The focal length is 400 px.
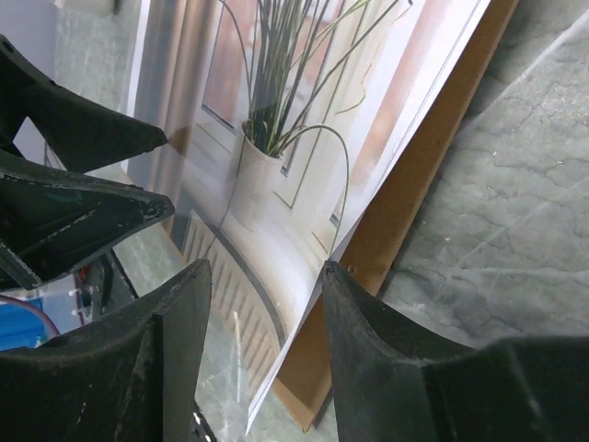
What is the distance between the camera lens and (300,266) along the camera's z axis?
0.19m

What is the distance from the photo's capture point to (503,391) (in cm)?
3.4

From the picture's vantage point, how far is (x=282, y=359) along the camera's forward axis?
206 mm

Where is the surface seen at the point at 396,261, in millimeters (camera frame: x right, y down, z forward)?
(40, 16, 159)

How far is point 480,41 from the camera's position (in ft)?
0.41

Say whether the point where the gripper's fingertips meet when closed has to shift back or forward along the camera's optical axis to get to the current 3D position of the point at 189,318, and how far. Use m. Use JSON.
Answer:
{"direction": "back", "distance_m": 0.038}

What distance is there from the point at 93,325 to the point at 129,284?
1.148ft

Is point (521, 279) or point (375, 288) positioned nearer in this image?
point (521, 279)

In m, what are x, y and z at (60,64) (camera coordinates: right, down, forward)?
(-0.351, -0.234, 0.580)

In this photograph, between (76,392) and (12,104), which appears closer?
(76,392)

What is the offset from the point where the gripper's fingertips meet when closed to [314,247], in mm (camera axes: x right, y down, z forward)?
(20, -6, 36)

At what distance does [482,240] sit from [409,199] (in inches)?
1.16

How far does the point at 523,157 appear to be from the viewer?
0.12 meters

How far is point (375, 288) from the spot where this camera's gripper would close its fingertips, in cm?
4.8

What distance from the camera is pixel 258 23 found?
208 millimetres

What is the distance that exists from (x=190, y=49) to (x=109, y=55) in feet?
0.63

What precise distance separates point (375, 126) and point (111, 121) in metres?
0.21

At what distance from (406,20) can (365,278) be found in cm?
9.9

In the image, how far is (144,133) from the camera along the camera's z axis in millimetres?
290

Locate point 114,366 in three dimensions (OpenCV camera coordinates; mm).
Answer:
(-29, 23, 62)

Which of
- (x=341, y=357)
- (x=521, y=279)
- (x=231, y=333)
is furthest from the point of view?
(x=231, y=333)

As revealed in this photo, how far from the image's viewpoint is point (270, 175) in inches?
8.18

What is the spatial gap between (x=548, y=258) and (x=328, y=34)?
0.12 metres

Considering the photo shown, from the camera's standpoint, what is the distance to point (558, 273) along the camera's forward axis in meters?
0.12

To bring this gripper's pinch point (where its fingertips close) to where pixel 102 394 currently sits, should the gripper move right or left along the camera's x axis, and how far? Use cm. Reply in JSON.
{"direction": "left", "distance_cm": 1.7}

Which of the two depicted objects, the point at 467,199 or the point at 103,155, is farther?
the point at 103,155

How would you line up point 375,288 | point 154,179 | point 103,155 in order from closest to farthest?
point 375,288, point 103,155, point 154,179
